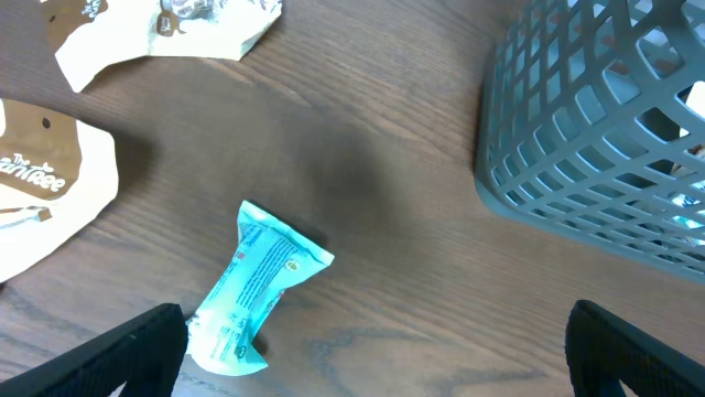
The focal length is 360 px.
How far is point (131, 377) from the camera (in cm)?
7.7
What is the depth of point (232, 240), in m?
0.295
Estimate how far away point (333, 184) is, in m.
0.335
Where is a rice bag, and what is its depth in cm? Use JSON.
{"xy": [104, 32], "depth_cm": 29.5}
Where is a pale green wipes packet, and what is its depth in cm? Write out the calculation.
Location: (278, 258)
Edges: (202, 368), (290, 227)
Apparent span = √((290 - 202)² + (368 - 227)²) = 166 px
True span ≈ 11.3 cm
Distance = focal length × true span / apparent span = 360 × 11.3 / 166 = 24.5 cm
